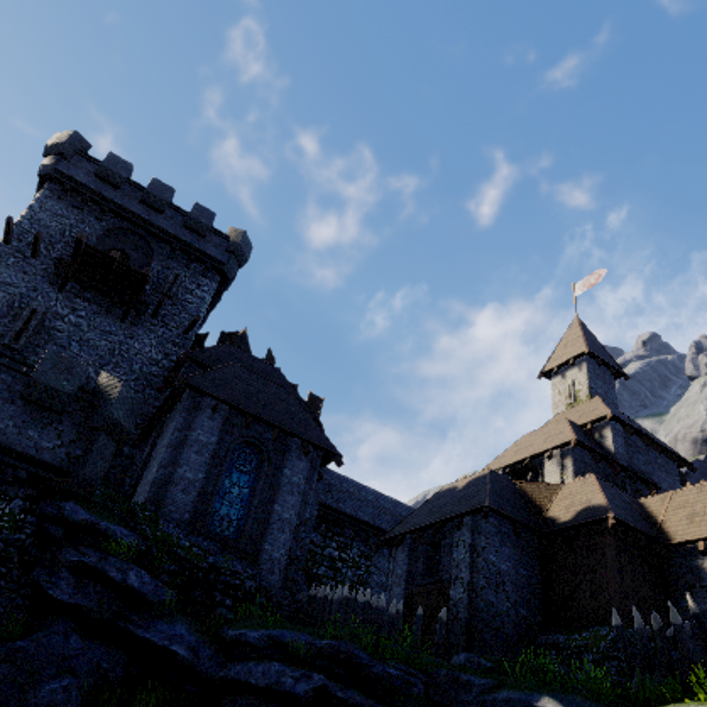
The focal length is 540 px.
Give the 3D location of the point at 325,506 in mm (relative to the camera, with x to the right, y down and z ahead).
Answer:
(-1939, 10111, 34770)

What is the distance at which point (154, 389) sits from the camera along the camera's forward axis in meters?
25.1

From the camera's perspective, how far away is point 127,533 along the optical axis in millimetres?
15352

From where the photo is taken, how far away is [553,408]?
38.6 metres

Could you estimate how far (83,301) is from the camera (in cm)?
2522

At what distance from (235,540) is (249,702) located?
6.45 metres

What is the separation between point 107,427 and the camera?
56.0ft

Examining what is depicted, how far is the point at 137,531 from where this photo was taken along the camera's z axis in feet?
51.9

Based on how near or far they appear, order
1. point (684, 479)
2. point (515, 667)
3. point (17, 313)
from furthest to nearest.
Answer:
point (684, 479) > point (17, 313) > point (515, 667)

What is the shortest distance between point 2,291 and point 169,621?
17.3 meters

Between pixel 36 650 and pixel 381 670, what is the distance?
897 cm

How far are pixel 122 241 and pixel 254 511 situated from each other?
1718 cm

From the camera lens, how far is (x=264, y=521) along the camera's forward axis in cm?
1910

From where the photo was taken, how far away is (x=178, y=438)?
1873cm

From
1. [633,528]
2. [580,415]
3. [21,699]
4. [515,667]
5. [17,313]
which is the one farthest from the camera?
[580,415]

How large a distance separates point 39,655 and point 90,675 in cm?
142

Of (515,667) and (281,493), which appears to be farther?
(281,493)

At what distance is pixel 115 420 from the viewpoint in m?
17.3

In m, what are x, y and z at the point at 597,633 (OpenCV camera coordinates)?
(7.88, 9.17, 17.69)

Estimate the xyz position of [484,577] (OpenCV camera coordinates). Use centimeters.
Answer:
(473, 828, 1976)

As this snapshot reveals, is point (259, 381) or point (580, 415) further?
point (580, 415)

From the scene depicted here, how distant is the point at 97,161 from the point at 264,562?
2332cm

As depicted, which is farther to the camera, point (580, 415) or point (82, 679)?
point (580, 415)
